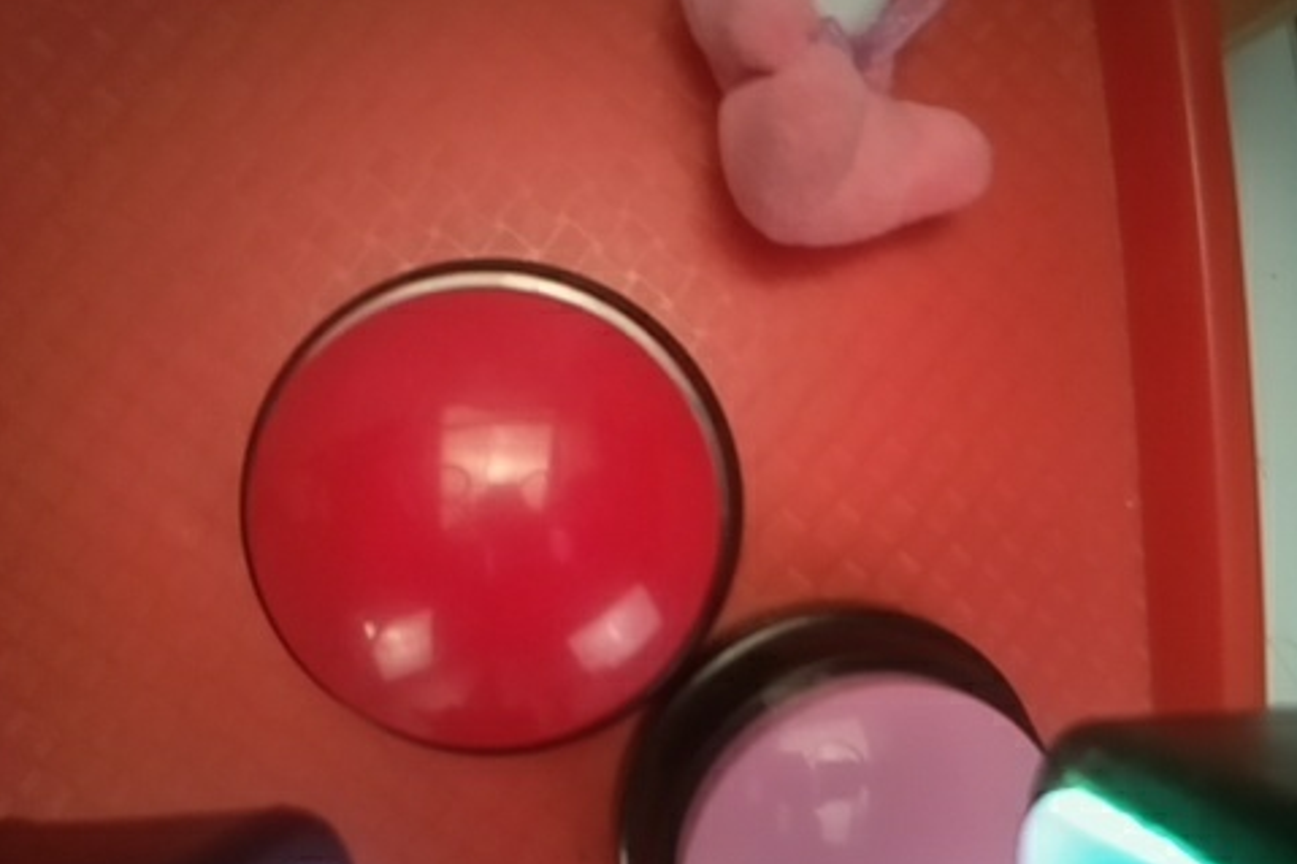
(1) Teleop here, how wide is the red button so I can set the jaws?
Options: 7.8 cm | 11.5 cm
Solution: 7.8 cm
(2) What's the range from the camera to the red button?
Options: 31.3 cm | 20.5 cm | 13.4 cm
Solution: 13.4 cm
